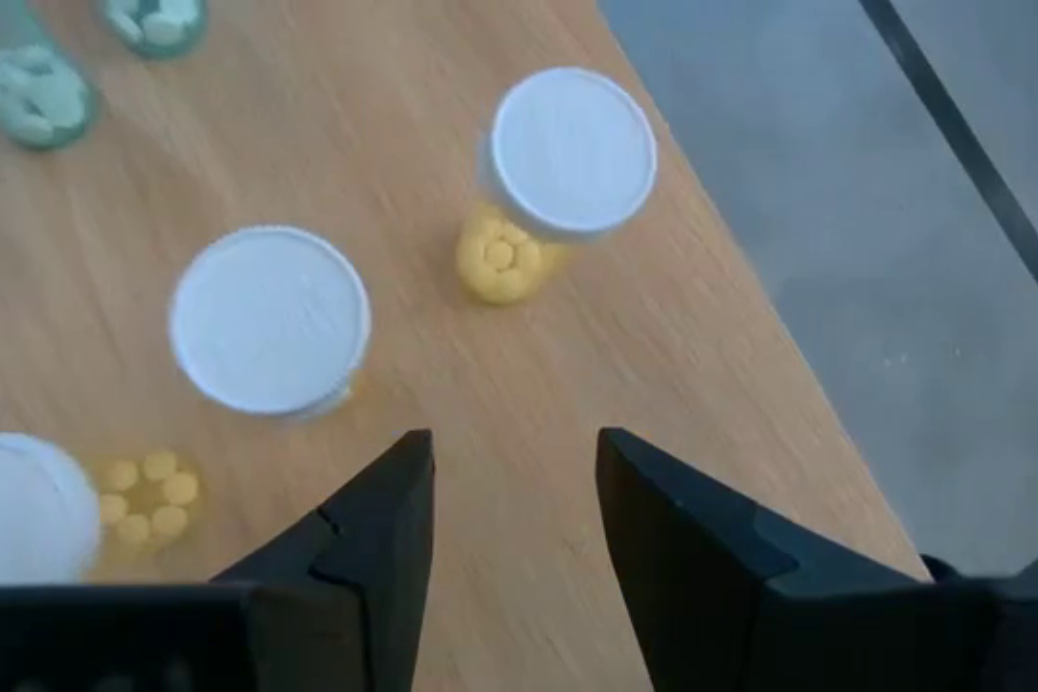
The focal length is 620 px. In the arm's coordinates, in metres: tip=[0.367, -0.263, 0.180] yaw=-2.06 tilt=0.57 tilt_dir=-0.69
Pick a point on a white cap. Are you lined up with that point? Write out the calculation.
White cap: at (271, 318)
Spot straight below the gripper: (487, 455)
Error right in the picture ≈ -0.040 m
Error up in the picture ≈ 0.017 m
Picture right, in the arm's axes = (cos(yaw), sin(yaw)) = (cos(-2.06), sin(-2.06)) = (-0.470, -0.883)
Picture up, in the arm's axes = (-sin(yaw), cos(yaw)) = (0.883, -0.470)
Move = error right * picture right + error up * picture up = -0.040 * (-0.470, -0.883) + 0.017 * (0.883, -0.470) = (0.034, 0.027) m
Goal = tip + move = (0.367, -0.263) + (0.034, 0.027) = (0.401, -0.236) m
Distance to move = sqrt(0.034^2 + 0.027^2) = 0.043 m
Lined up (within 0.02 m)? 0.043 >= 0.02, so no
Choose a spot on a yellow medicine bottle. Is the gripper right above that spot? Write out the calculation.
Yellow medicine bottle: at (566, 173)
Spot straight below the gripper: (487, 455)
Error right in the picture ≈ 0.001 m
Error up in the picture ≈ 0.040 m
Picture right, in the arm's axes = (cos(yaw), sin(yaw)) = (cos(-2.06), sin(-2.06)) = (-0.470, -0.883)
Picture up, in the arm's axes = (-sin(yaw), cos(yaw)) = (0.883, -0.470)
Move = error right * picture right + error up * picture up = 0.001 * (-0.470, -0.883) + 0.040 * (0.883, -0.470) = (0.035, -0.020) m
Goal = tip + move = (0.367, -0.263) + (0.035, -0.020) = (0.402, -0.283) m
Distance to move = sqrt(0.035^2 + (-0.020)^2) = 0.040 m
Lined up (within 0.02 m)? 0.040 >= 0.02, so no
